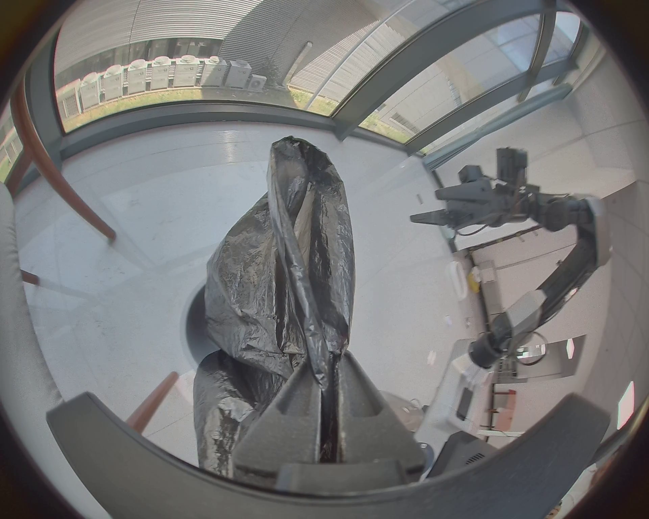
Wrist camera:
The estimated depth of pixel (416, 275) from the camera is 117.1 cm.
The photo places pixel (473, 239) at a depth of 179.6 cm.
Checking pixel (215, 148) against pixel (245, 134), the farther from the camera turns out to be pixel (245, 134).
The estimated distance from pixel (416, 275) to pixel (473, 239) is 141.6 cm.
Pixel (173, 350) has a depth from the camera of 33.9 cm.
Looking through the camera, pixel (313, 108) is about 85.1 cm away.
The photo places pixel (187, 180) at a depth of 45.4 cm.
